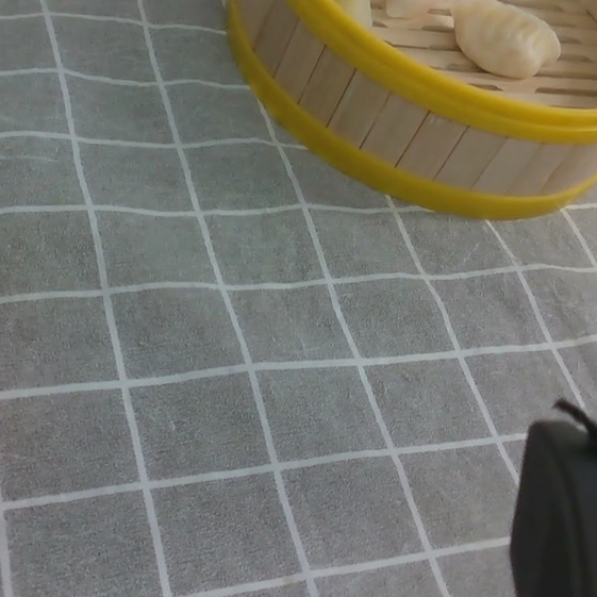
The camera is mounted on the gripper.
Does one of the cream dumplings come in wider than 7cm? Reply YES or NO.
NO
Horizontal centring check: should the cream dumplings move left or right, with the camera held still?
left
